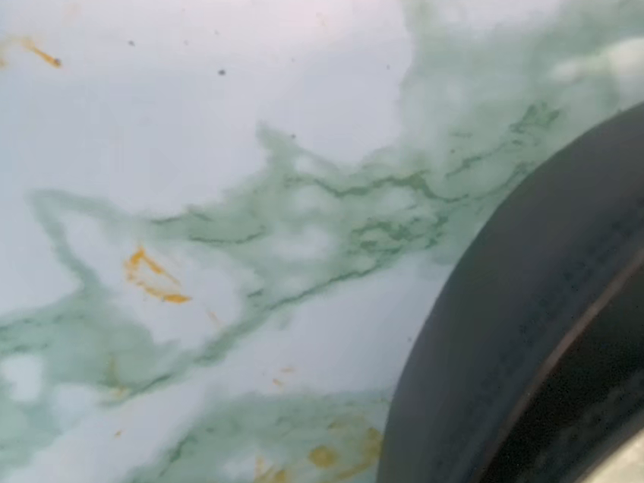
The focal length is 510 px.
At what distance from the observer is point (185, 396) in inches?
3.95

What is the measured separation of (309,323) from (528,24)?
65 mm

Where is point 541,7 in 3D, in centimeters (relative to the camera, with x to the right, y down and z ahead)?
(4.0, -3.9, 8.7)

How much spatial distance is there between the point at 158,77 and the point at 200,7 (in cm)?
1.3

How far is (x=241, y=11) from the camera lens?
8.9 centimetres

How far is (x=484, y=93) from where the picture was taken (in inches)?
3.53

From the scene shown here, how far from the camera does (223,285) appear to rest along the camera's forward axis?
97 millimetres

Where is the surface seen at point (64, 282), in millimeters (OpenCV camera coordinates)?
(-44, 6, 97)

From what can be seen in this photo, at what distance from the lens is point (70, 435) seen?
0.102m

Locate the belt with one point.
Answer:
(557,250)

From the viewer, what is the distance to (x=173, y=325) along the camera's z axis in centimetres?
9.8

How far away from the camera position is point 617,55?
88mm

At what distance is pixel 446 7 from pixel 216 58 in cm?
4.1

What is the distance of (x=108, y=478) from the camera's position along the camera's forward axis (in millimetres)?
103

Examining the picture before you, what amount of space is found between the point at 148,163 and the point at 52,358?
0.122 feet
